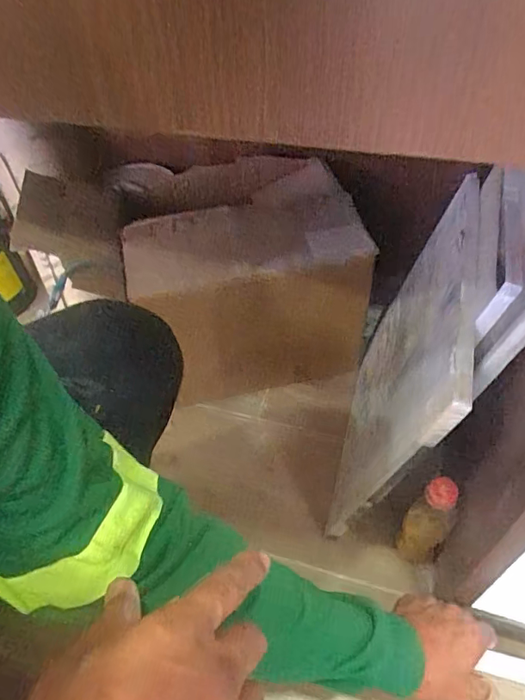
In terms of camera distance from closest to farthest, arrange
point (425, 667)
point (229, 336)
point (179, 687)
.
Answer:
1. point (179, 687)
2. point (425, 667)
3. point (229, 336)

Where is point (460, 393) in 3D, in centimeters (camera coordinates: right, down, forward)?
(15.9, 3.5, 39.9)

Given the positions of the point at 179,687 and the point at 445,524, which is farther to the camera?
the point at 445,524

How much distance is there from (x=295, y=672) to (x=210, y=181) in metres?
0.738

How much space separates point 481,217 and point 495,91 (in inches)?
13.29

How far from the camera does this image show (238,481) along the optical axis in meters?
0.723

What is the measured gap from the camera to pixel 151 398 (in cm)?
51.8

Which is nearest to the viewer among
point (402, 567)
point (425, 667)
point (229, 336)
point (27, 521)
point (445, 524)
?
point (27, 521)

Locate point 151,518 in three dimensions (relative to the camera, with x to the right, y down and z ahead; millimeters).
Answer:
(-75, 115, 338)

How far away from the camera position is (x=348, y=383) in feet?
2.764

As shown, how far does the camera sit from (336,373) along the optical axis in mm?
836

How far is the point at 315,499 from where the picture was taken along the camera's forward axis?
69.8cm

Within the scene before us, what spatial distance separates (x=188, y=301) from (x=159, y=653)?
502 millimetres

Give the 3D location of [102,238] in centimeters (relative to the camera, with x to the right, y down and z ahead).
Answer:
(-22.7, -15.9, 70.7)

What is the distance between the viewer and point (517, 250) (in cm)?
43.2

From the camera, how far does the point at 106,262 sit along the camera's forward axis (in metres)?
0.680

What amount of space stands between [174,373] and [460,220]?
0.355 meters

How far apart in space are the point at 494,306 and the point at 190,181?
0.622 m

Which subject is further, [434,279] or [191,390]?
[191,390]

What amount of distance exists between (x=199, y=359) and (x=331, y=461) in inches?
9.71

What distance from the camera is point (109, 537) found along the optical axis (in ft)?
0.982

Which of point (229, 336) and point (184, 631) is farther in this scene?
point (229, 336)

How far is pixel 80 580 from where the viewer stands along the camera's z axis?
29.9cm
